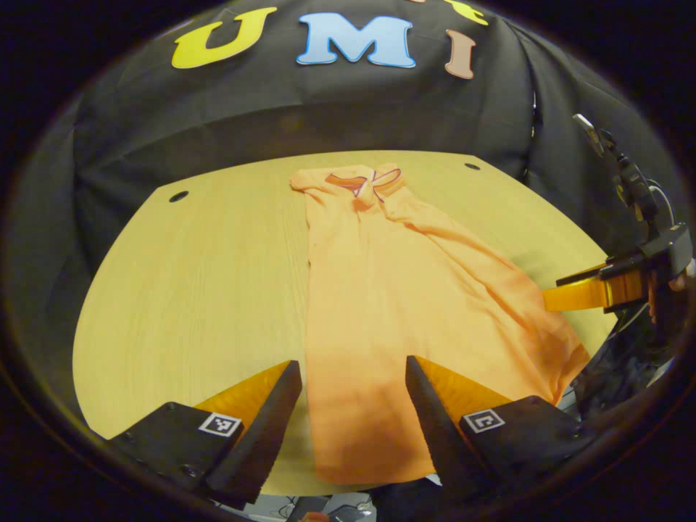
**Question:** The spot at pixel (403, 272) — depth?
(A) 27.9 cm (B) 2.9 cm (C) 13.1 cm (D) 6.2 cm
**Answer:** A

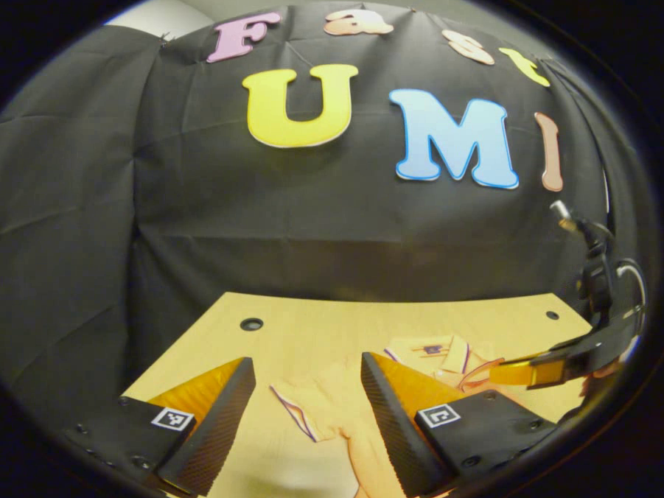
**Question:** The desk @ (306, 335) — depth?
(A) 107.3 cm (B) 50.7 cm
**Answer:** B

